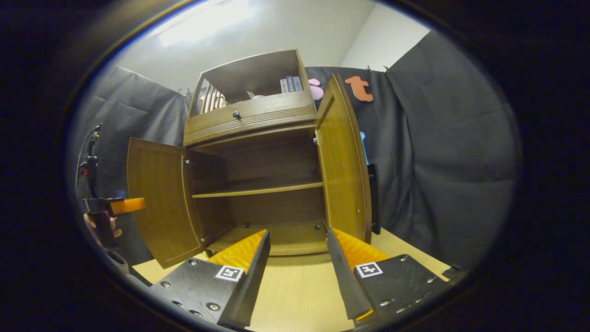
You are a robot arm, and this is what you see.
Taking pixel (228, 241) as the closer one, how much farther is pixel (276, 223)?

roughly 21.9 cm

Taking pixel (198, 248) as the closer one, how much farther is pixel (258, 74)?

roughly 29.1 cm

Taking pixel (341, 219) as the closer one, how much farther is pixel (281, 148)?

roughly 46.3 cm

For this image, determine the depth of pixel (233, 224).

roughly 74.2 cm

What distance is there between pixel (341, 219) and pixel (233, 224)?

roughly 68.8 cm

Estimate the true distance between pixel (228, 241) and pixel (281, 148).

roughly 58.4 cm

